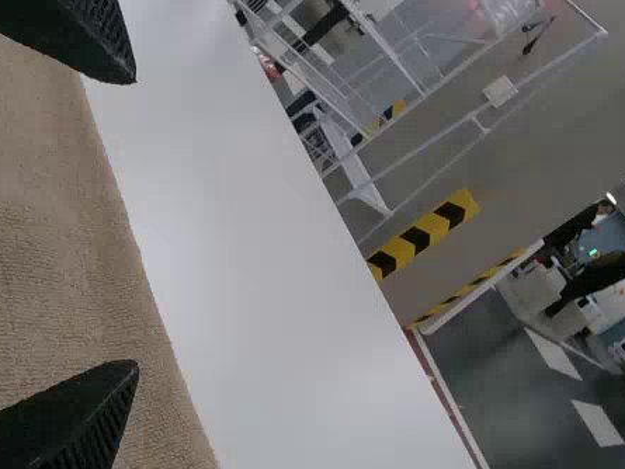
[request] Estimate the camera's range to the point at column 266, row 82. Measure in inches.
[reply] The point at column 266, row 82 sits about 32 in away.
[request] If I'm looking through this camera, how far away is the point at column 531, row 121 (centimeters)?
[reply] It's about 223 cm away.
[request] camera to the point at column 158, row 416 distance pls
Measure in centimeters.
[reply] 25 cm or so.
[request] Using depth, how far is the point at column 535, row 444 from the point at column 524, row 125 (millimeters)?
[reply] 2644 mm or so.
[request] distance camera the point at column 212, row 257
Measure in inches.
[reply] The point at column 212, row 257 sits about 16 in away.
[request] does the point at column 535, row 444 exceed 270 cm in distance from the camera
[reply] Yes
